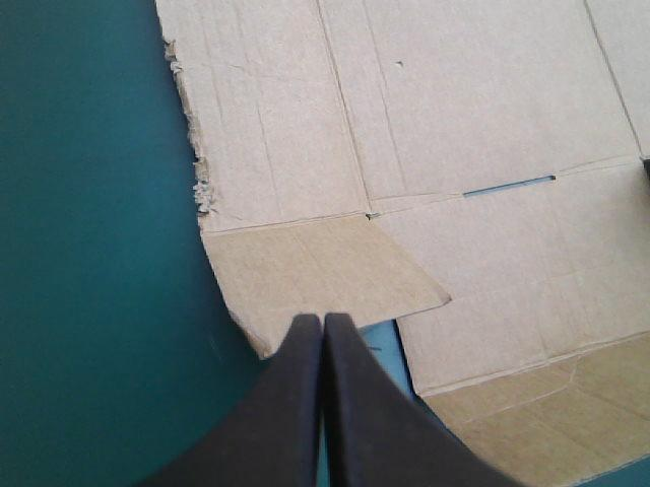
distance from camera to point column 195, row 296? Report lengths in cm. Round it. 27 centimeters
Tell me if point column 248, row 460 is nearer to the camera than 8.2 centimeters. yes
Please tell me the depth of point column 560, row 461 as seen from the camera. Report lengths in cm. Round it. 21 centimeters
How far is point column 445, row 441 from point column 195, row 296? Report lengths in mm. 219 millimeters
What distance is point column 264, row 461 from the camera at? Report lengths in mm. 63 millimeters
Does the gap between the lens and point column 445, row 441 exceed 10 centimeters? no
